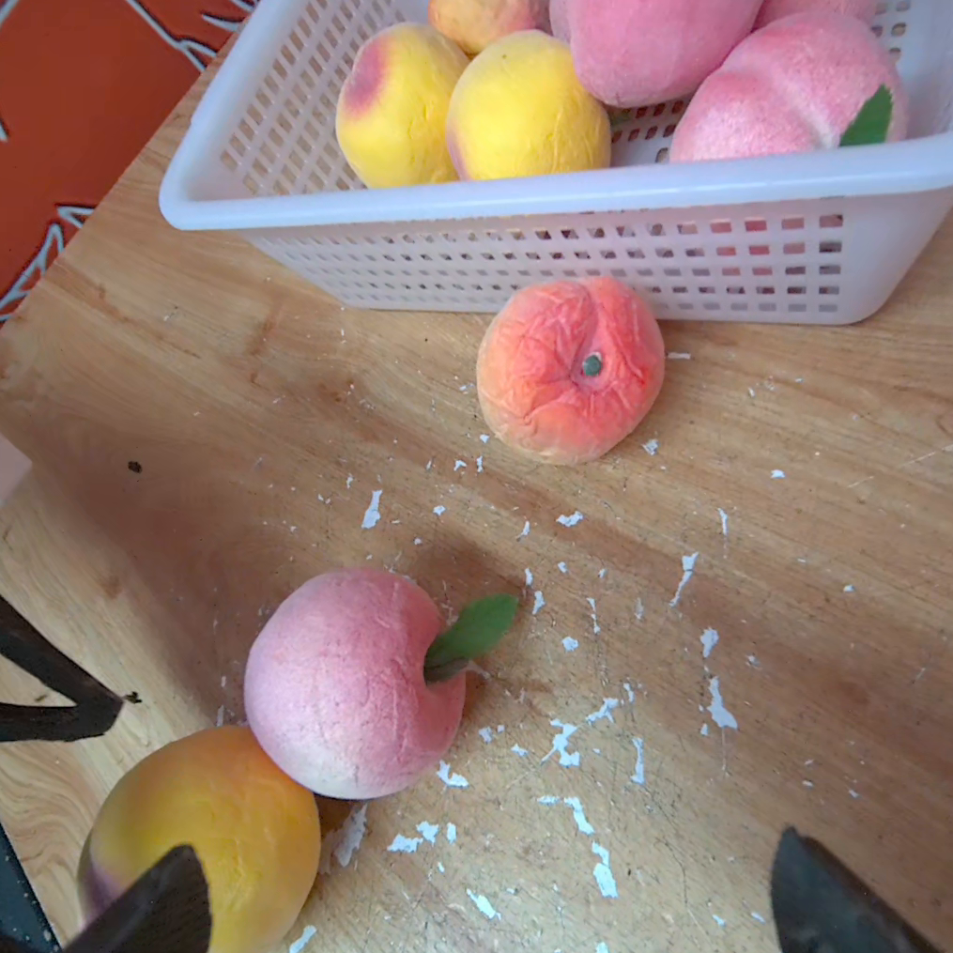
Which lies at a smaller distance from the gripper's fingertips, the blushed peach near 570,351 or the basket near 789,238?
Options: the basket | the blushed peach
the blushed peach
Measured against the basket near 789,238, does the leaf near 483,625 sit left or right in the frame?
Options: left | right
left
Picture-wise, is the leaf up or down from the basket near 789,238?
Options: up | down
down
